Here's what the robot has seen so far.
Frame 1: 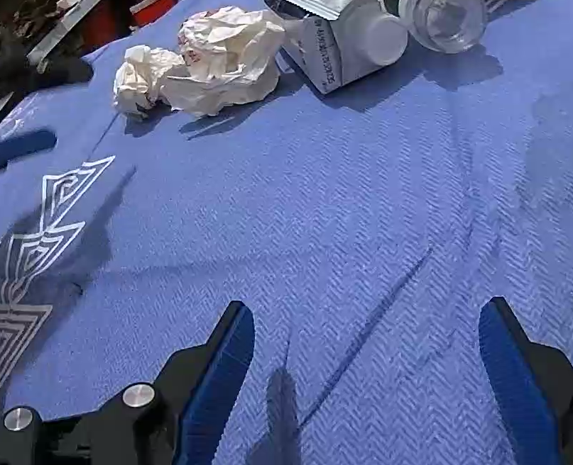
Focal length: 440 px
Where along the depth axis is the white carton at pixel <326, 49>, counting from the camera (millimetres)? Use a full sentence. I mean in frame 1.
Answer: From the lens, the white carton at pixel <326, 49> is about 205mm away.
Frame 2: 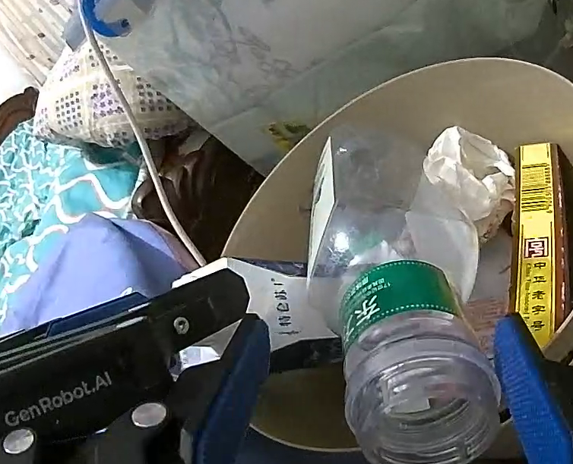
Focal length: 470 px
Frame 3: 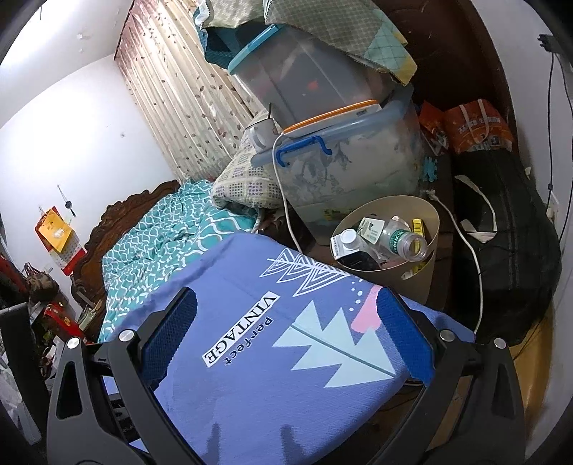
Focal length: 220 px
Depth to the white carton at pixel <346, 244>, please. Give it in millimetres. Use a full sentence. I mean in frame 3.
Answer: The distance between the camera and the white carton at pixel <346, 244> comes out to 340mm.
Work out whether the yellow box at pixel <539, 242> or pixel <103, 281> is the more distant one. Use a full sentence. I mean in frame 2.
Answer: Between the yellow box at pixel <539, 242> and pixel <103, 281>, the object deeper in the scene is pixel <103, 281>.
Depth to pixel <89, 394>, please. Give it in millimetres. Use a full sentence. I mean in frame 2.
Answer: The photo places pixel <89, 394> at a depth of 98mm.
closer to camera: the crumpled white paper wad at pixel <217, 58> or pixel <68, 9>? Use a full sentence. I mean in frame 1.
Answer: In the comparison between the crumpled white paper wad at pixel <217, 58> and pixel <68, 9>, the closer to the camera is the crumpled white paper wad at pixel <217, 58>.
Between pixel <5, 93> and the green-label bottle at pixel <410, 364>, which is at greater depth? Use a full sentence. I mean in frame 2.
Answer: Measured from the camera, the farther of pixel <5, 93> and the green-label bottle at pixel <410, 364> is pixel <5, 93>.
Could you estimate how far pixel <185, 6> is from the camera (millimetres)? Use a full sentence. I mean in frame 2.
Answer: Looking through the camera, pixel <185, 6> is about 345mm away.
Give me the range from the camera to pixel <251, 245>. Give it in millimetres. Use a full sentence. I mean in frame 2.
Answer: Pixel <251, 245> lies at roughly 286mm from the camera.
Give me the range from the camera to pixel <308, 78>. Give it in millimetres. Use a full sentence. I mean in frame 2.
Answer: Pixel <308, 78> has a depth from the camera of 365mm.
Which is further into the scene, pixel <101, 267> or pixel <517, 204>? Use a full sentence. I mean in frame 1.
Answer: Given pixel <101, 267> and pixel <517, 204>, the farther one from the lens is pixel <101, 267>.
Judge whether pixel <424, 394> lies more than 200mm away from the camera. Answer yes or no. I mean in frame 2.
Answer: no
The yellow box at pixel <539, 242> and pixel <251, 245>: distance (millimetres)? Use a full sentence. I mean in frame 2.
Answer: distance from the yellow box at pixel <539, 242> to pixel <251, 245> is roughly 166mm
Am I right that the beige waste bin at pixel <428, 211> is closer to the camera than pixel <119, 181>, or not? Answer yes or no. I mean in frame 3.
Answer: yes
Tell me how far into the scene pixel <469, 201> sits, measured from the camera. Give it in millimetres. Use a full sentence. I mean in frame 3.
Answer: Looking through the camera, pixel <469, 201> is about 523mm away.
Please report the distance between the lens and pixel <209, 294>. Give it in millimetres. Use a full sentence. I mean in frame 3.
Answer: Seen from the camera, pixel <209, 294> lies at a depth of 485mm.
